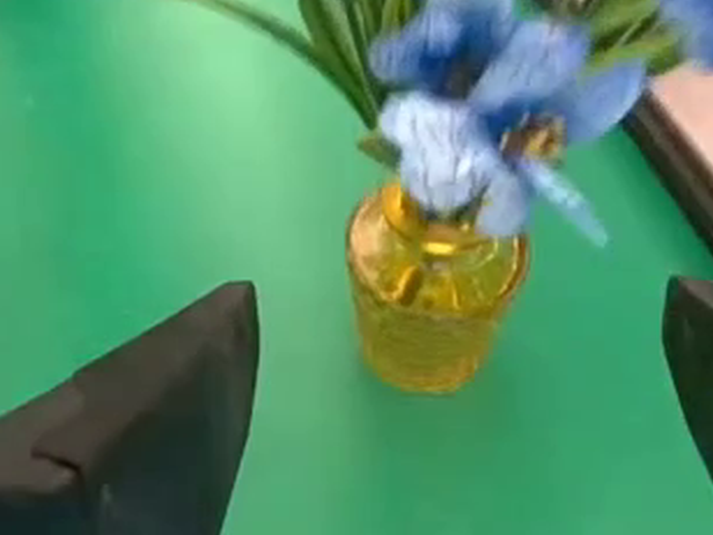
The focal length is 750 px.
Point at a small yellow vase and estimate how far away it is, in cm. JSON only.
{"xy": [431, 283], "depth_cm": 28.0}
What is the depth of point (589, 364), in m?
0.347
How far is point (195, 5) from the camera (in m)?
0.510
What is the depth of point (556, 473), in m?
0.314
